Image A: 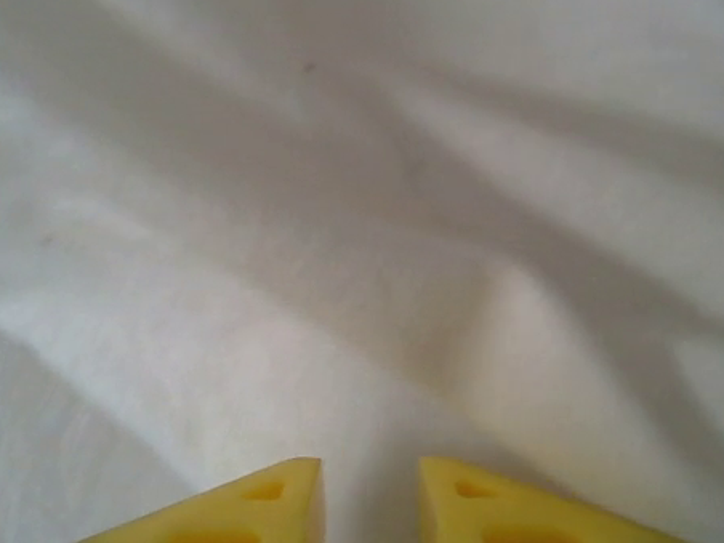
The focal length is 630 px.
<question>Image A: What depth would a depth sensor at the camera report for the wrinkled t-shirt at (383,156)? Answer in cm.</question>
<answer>14.9 cm</answer>
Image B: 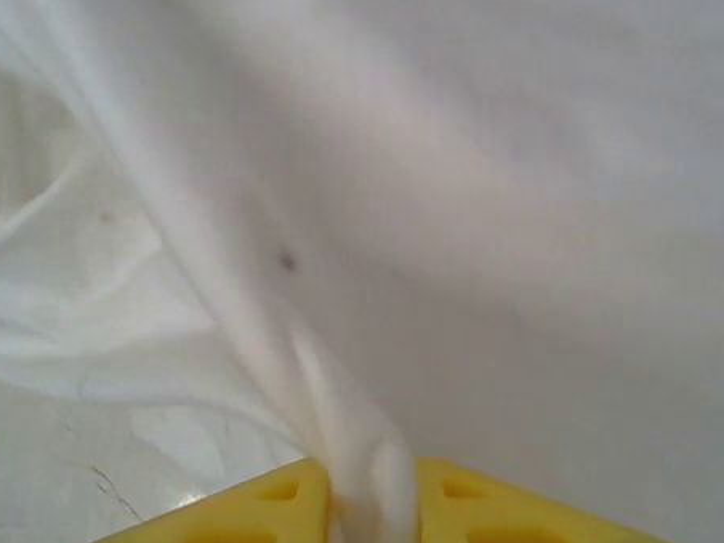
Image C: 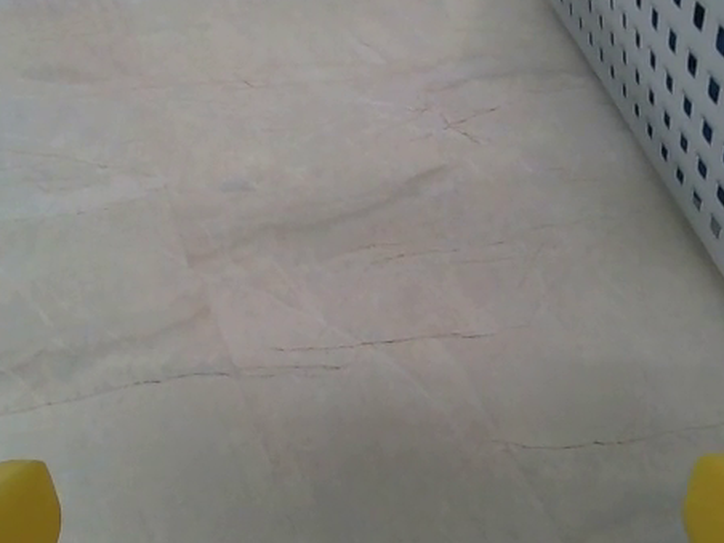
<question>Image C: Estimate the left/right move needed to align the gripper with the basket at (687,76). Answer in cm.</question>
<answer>8.1 cm right</answer>
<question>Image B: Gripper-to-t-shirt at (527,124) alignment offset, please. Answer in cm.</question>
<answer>4.4 cm right; 2.9 cm up</answer>
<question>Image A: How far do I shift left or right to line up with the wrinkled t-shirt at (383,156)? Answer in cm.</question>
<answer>0.4 cm right</answer>
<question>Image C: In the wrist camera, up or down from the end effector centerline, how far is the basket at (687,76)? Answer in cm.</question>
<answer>4.3 cm up</answer>
